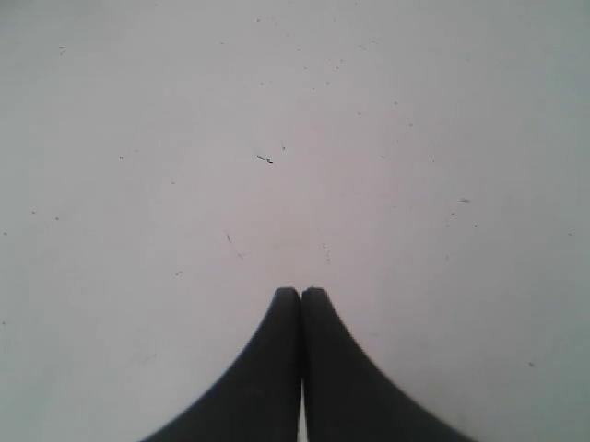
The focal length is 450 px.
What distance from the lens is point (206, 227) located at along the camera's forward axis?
28.0 centimetres

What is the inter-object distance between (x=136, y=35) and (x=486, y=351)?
40.6cm

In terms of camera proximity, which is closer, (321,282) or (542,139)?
(321,282)

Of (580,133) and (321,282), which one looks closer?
(321,282)

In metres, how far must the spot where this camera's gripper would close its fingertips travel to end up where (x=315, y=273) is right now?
0.133

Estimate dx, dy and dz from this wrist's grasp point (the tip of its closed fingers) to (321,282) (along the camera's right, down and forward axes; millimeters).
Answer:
(14, 13, 128)

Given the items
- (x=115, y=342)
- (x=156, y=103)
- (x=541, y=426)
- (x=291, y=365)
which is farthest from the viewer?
(x=156, y=103)

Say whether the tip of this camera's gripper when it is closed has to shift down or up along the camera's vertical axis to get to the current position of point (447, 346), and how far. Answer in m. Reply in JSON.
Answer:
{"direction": "down", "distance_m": 0.038}

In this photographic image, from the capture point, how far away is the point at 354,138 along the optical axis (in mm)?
327

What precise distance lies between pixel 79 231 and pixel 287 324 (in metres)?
0.233

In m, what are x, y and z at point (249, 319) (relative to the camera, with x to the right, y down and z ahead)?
(-0.023, 0.062, 0.236)

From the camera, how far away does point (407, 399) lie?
0.071 m

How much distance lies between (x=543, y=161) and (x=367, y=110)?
0.408 feet

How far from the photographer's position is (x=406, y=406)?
0.222ft

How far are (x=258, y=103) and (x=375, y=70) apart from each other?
103mm

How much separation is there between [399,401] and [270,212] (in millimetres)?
219

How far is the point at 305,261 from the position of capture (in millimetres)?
258

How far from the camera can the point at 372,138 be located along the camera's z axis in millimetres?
325

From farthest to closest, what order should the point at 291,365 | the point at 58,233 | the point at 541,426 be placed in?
1. the point at 58,233
2. the point at 541,426
3. the point at 291,365

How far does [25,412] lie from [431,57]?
37.0 centimetres

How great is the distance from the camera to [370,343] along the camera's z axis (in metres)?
0.222

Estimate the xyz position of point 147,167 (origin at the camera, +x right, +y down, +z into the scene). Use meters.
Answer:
(-0.103, -0.024, 0.320)

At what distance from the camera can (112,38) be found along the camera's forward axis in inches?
17.46

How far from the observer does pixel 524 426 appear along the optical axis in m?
0.192

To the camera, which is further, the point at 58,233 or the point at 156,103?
the point at 156,103

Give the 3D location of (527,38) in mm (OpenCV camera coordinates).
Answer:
(201, -140, 394)

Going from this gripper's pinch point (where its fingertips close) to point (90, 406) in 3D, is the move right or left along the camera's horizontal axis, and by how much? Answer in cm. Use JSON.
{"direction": "left", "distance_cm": 9.8}
